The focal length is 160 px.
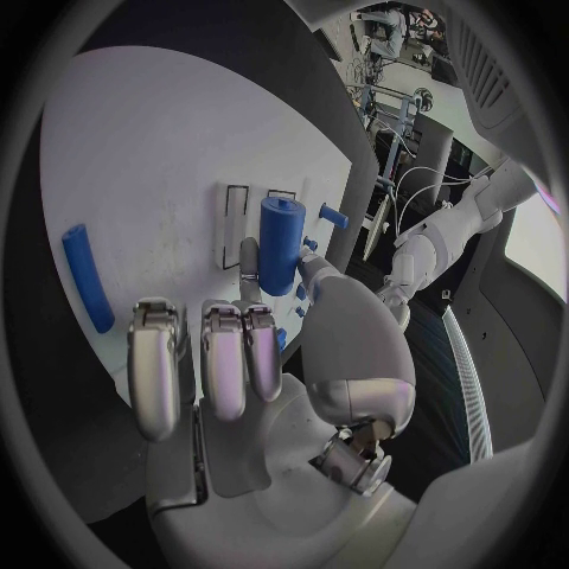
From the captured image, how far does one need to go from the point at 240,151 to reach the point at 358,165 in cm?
32.8

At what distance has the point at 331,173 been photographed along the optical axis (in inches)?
8.66

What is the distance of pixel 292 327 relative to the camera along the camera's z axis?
1.257 ft

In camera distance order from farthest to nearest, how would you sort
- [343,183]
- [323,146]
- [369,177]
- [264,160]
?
[369,177]
[343,183]
[323,146]
[264,160]

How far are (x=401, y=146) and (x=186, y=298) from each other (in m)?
1.652

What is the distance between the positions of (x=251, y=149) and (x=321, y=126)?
116 millimetres

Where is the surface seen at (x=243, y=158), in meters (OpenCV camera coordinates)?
(-0.029, -0.079, 0.108)

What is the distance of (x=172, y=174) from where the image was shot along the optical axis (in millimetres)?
75

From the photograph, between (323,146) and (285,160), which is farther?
(323,146)

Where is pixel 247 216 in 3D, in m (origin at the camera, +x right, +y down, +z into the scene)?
(-0.026, -0.043, 0.121)

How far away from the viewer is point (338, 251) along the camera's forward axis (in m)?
0.450

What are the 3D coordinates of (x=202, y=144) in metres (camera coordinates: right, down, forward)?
(-0.050, -0.072, 0.080)

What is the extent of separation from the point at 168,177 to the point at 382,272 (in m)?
2.497

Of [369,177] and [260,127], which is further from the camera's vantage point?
[369,177]

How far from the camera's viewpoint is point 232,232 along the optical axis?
0.119m

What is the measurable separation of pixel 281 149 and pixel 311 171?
0.201ft

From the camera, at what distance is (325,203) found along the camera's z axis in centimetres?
23.5

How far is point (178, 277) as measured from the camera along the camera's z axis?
0.107 metres

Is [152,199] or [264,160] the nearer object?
[152,199]

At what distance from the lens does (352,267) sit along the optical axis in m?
2.010

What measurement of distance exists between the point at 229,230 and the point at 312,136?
135mm

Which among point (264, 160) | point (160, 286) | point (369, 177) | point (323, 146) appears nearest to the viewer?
point (160, 286)

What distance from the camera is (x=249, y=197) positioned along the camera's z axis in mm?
115
